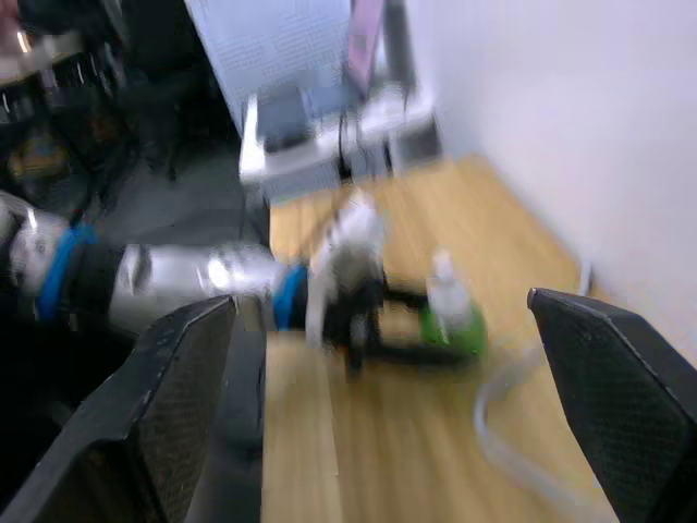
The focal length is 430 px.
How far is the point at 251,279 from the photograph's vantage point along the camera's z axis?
33.0 centimetres

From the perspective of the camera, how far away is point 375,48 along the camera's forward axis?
0.794 m

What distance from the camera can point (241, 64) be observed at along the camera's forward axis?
100.7 cm

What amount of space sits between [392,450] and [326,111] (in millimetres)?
713

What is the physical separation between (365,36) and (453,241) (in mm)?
541

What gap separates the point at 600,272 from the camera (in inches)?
14.49

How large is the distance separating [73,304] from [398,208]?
1.212ft

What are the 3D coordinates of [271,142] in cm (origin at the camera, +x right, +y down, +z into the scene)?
(-15.1, -23.3, 82.9)

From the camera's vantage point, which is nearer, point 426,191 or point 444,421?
point 444,421

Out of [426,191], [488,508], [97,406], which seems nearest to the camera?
[97,406]

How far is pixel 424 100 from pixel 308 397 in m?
0.651

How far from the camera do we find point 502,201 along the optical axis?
0.494 m

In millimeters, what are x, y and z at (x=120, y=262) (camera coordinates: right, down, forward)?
(-166, 0, 306)

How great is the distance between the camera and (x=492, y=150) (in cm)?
55.6

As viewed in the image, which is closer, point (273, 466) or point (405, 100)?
point (273, 466)

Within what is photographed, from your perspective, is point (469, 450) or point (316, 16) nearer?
point (469, 450)

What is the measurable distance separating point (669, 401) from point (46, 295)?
33.2cm

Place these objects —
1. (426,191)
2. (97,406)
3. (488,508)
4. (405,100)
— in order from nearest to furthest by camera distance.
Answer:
(97,406) < (488,508) < (426,191) < (405,100)

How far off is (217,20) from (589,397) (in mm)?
1106

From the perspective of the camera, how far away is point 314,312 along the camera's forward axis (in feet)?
1.017

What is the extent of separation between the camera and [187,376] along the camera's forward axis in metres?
0.073

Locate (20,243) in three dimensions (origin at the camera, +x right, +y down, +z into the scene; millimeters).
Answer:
(-216, -12, 274)

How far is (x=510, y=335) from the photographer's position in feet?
1.116
